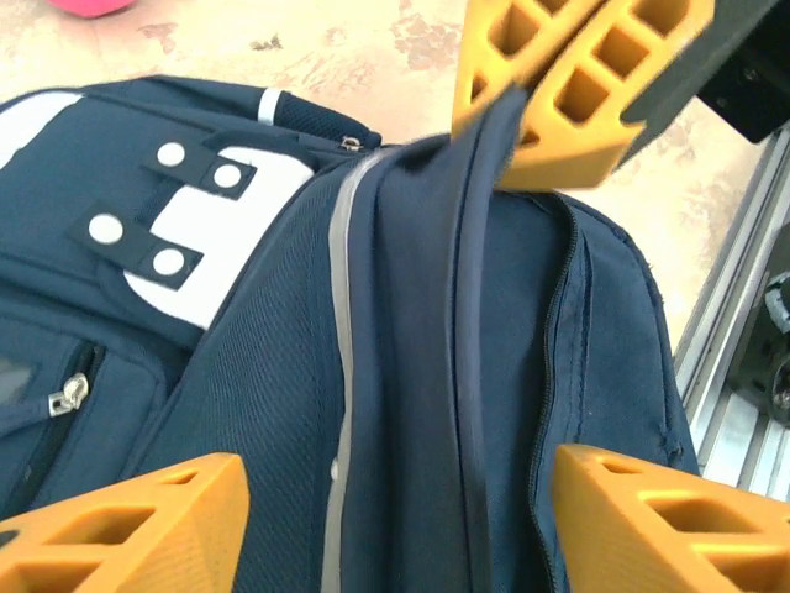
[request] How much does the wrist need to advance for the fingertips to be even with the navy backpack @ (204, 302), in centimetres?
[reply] 12.9 cm
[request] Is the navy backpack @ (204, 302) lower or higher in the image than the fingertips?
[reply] higher
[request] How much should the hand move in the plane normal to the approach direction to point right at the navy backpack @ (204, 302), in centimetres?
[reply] 9.0 cm left, 2.9 cm down
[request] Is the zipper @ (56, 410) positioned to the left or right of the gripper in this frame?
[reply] left
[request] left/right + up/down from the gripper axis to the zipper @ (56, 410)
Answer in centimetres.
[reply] 14.0 cm left, 5.6 cm down
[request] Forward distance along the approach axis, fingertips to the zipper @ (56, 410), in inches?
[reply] 3.3 in
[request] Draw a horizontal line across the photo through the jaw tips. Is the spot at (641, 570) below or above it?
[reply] below
